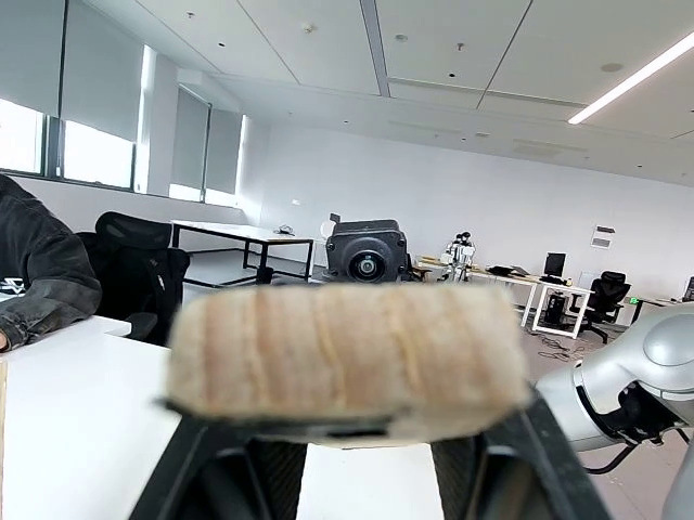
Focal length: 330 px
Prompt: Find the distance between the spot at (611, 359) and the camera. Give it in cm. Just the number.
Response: 29.0

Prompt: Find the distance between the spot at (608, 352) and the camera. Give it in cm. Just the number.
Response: 29.6

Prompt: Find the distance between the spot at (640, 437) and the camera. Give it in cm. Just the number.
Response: 27.9

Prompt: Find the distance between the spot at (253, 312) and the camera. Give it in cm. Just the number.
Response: 6.2

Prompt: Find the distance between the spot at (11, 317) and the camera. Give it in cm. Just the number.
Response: 61.1

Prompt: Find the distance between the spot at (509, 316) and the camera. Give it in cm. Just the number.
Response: 6.4

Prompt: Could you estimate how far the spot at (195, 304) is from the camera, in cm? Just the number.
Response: 6.6

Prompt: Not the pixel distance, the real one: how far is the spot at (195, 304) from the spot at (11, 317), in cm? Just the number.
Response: 82.6

